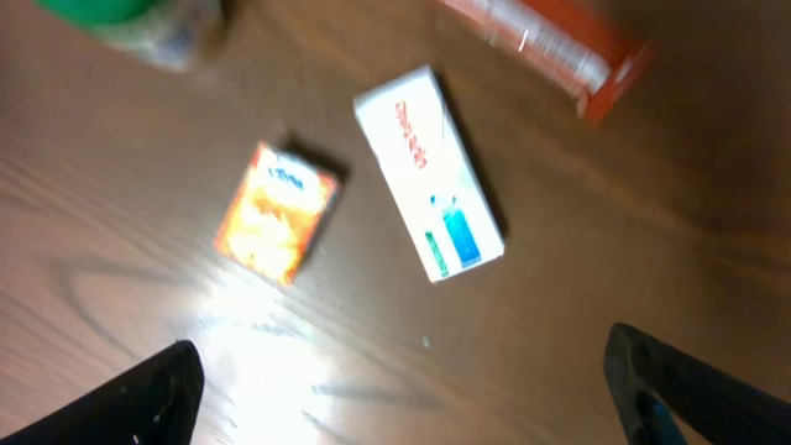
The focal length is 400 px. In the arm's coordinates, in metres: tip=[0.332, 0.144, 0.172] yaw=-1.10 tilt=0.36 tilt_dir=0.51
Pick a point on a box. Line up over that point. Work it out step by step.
Box: at (408, 125)
Spot straight below the gripper: (396, 255)
Error right in the picture ≈ 0.007 m
Error up in the picture ≈ 0.082 m
Picture right, in the arm's axes = (cos(yaw), sin(yaw)) = (cos(-1.10), sin(-1.10)) = (0.454, -0.891)
Picture up, in the arm's axes = (-sin(yaw), cos(yaw)) = (0.891, 0.454)
Move = error right × picture right + error up × picture up = 0.007 × (0.454, -0.891) + 0.082 × (0.891, 0.454) = (0.076, 0.031) m
Goal = tip + move = (0.332, 0.144) + (0.076, 0.031) = (0.408, 0.175) m
Length of the move = √(0.076² + 0.031²) = 0.082 m
Lined up before moving (within 0.02 m)? 0.082 ≥ 0.02, so no
